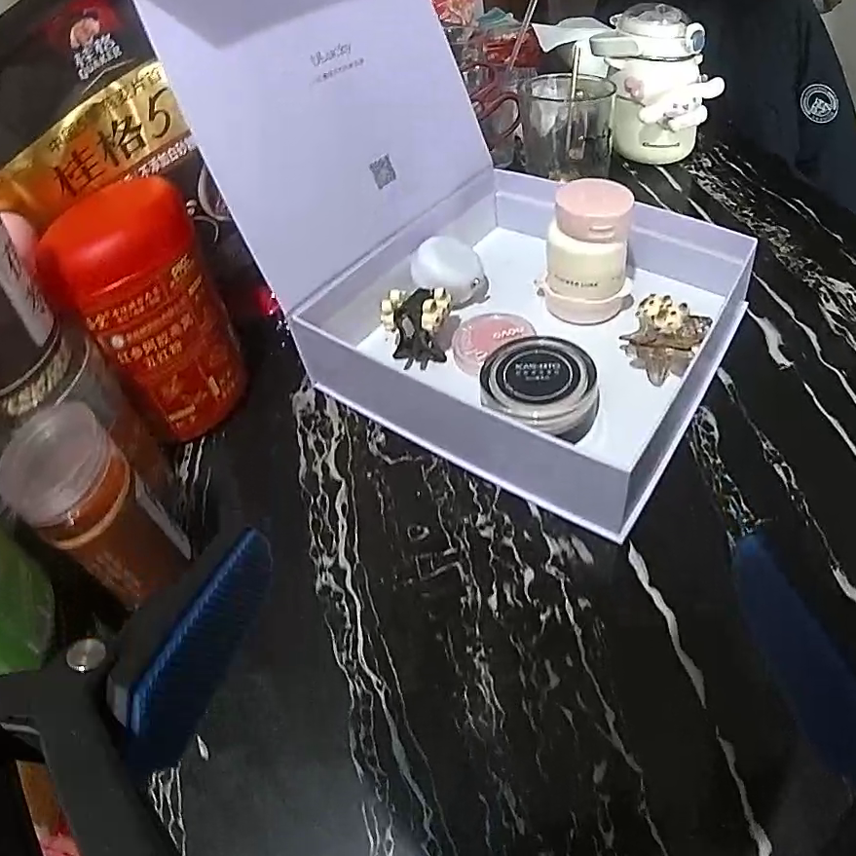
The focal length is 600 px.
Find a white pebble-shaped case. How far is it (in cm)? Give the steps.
Position in the image: (446, 270)
Edges: (414, 251), (487, 289)
Apparent span = √((487 − 414)² + (289 − 251)²) = 82 px
Actual span ≈ 5.7 cm
Distance from the camera = focal length × actual span ÷ apparent span = 600 × 5.7 ÷ 82 = 41.7 cm
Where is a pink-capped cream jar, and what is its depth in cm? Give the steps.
Position in the image: (588, 249)
Edges: (584, 323), (592, 177)
Apparent span = √((592 − 584)² + (323 − 177)²) = 146 px
Actual span ≈ 9.8 cm
Distance from the camera = focal length × actual span ÷ apparent span = 600 × 9.8 ÷ 146 = 40.3 cm
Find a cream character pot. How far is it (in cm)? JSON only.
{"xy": [659, 96], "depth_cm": 52.7}
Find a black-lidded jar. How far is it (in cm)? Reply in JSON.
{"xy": [540, 381], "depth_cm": 33.2}
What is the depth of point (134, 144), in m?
0.316
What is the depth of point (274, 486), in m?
0.329
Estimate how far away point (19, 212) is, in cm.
28.6
